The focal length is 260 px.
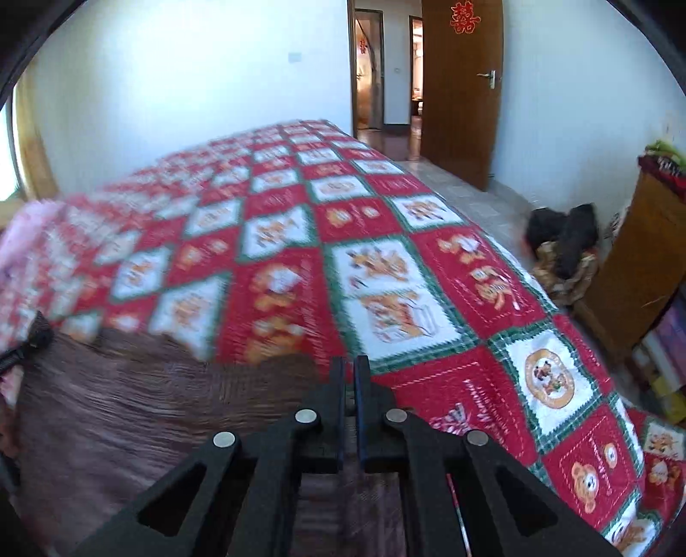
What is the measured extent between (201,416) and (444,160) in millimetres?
2541

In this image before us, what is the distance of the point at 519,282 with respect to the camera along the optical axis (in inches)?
8.66

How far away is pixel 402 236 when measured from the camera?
0.906 feet

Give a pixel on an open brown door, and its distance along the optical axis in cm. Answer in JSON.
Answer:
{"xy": [463, 94], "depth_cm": 149.0}

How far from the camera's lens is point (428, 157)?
7.502ft

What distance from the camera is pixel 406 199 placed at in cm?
34.2

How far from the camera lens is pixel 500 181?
64.45 inches

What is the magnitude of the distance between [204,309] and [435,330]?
19.7 cm

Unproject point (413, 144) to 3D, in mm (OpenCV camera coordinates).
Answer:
(854, -1937, 2909)

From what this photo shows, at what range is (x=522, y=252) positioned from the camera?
119.9cm

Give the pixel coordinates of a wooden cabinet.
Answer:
(635, 257)

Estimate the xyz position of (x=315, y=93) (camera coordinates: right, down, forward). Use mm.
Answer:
(-238, -1572, 1600)

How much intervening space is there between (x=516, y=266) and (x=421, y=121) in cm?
262.9

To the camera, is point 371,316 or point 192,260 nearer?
point 371,316

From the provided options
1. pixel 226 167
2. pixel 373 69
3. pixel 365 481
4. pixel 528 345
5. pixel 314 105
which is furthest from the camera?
pixel 373 69

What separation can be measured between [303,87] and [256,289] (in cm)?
207.7

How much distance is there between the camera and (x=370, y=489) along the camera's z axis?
4.09 inches

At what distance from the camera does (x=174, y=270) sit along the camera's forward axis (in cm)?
26.1

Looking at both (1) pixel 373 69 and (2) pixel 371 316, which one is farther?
(1) pixel 373 69
